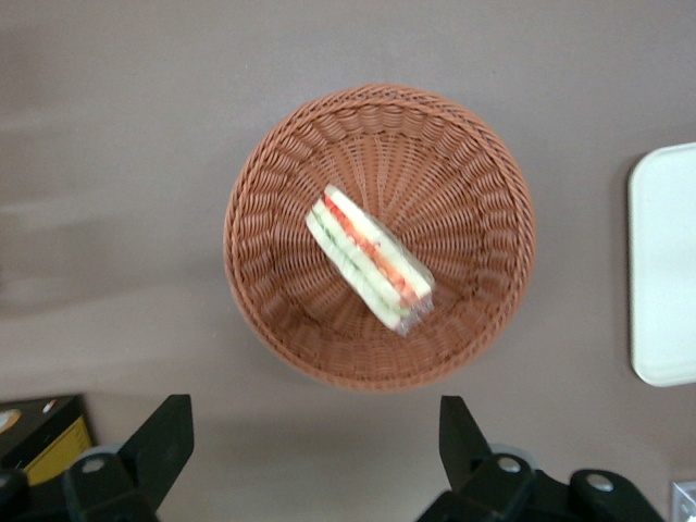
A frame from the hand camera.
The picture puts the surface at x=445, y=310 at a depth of 17.7 inches.
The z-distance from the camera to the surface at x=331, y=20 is 15.8 inches.
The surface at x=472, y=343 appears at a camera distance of 16.5 inches.
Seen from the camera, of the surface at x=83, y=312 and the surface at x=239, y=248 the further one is the surface at x=83, y=312.
